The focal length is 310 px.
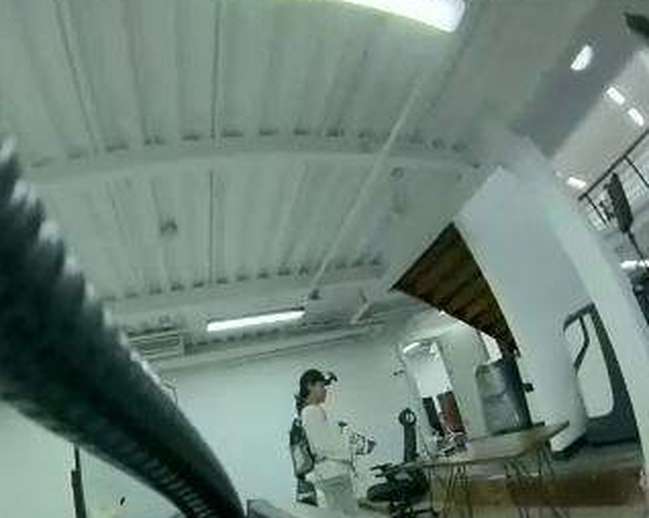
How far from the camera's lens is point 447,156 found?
8.855 ft

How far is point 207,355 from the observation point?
3.86 meters

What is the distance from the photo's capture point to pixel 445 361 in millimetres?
5706

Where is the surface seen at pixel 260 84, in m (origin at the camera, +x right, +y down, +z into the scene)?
(-0.315, -1.038, 1.805)

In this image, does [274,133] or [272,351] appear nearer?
[274,133]

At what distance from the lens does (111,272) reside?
94.18 inches

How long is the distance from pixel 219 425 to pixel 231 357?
0.99 metres

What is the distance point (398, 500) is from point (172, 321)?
3.27 meters

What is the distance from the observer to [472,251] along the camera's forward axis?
3.13 meters

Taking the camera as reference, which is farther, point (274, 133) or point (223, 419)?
point (223, 419)

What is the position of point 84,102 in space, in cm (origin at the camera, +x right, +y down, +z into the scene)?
(-118.2, -95.3, 136.1)

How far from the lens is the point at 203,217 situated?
7.973 ft

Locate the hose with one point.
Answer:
(27, 311)

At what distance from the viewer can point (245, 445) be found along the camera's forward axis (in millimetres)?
3581

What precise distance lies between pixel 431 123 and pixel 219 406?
4.02 metres

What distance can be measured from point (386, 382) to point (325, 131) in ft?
12.99

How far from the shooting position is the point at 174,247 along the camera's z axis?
2.55m

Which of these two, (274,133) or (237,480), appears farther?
(237,480)
